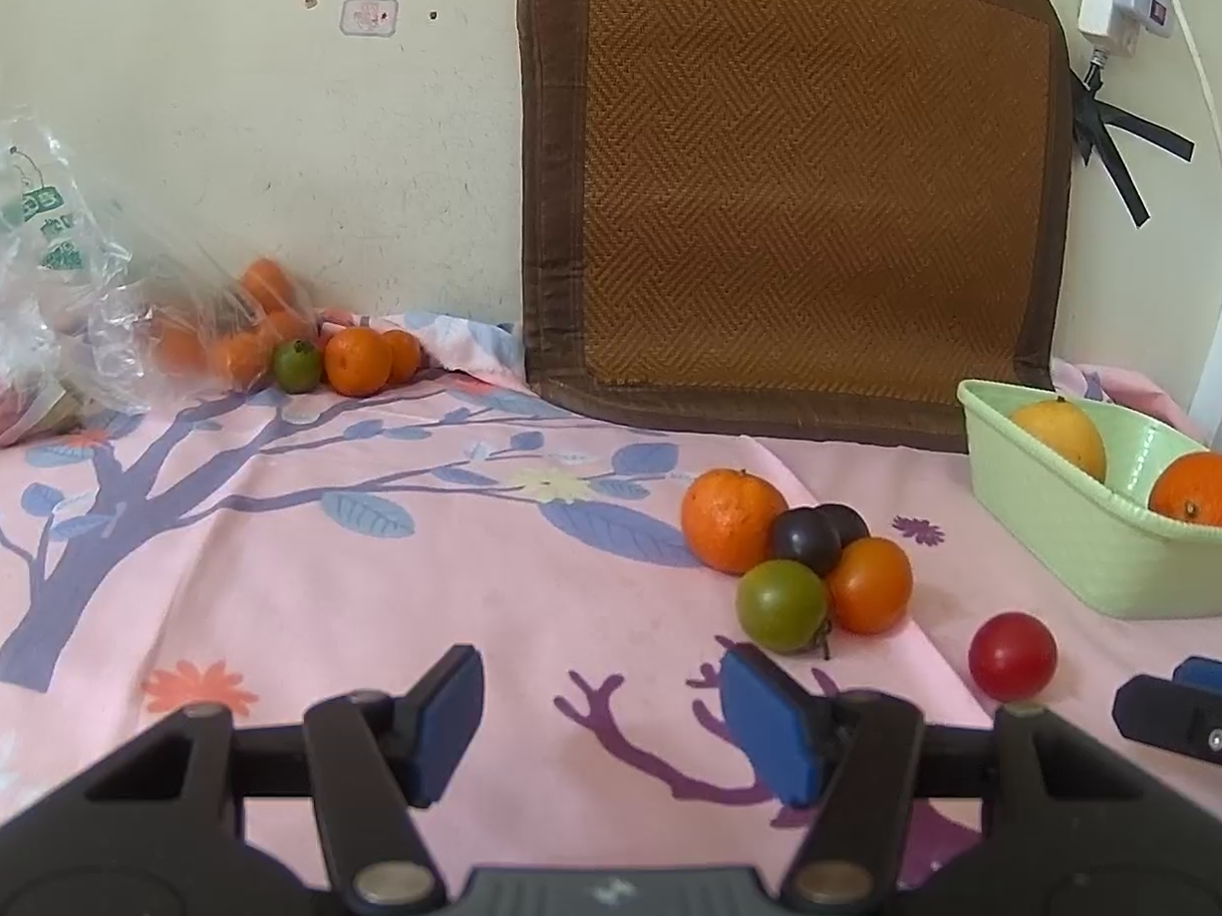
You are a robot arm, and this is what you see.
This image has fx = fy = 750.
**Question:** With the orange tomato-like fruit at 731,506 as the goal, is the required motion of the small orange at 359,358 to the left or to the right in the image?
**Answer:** Right

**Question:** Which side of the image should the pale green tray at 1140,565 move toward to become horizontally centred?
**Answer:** Left

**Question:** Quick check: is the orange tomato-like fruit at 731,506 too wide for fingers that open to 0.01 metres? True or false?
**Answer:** True

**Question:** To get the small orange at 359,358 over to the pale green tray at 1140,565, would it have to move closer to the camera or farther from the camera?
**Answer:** Closer

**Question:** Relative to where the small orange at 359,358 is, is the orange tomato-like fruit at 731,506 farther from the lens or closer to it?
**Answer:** Closer

